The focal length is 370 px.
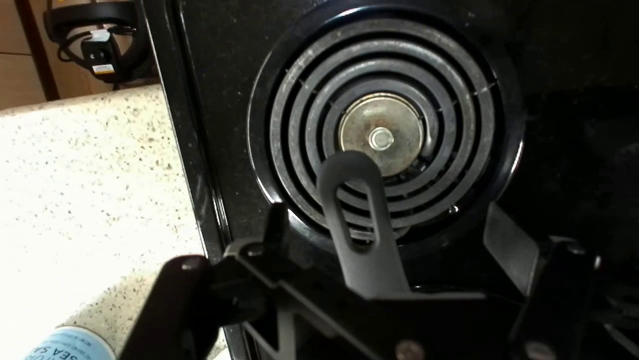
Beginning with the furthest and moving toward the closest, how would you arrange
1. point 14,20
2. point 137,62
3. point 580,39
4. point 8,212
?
point 14,20 > point 137,62 > point 8,212 > point 580,39

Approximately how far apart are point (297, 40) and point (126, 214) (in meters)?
0.230

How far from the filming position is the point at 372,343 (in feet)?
0.232

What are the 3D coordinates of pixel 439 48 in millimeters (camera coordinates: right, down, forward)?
(73, -82, 227)

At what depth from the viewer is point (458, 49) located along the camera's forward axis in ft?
0.741

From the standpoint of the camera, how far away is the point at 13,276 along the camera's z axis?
0.372 metres

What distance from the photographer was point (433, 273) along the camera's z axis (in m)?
0.279

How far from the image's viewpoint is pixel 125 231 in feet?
1.130

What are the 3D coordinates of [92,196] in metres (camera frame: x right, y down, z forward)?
(-0.211, 0.014, 0.337)

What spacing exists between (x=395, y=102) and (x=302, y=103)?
6.0 cm

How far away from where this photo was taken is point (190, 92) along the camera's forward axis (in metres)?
0.250

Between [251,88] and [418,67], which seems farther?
[251,88]

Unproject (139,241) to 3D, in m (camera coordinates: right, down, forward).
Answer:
(-0.172, 0.058, 0.346)

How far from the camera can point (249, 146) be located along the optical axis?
260 mm

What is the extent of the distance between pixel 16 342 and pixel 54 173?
20.9 cm

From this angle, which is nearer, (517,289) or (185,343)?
(185,343)

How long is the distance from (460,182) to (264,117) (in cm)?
14.0

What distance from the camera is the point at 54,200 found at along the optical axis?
343mm

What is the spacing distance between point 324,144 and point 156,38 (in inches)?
5.10

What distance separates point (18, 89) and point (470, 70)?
118.4 cm

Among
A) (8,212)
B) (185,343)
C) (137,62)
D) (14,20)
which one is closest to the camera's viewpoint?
(185,343)

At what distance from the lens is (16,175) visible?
34.0 centimetres

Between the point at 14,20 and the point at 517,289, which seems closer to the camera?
the point at 517,289
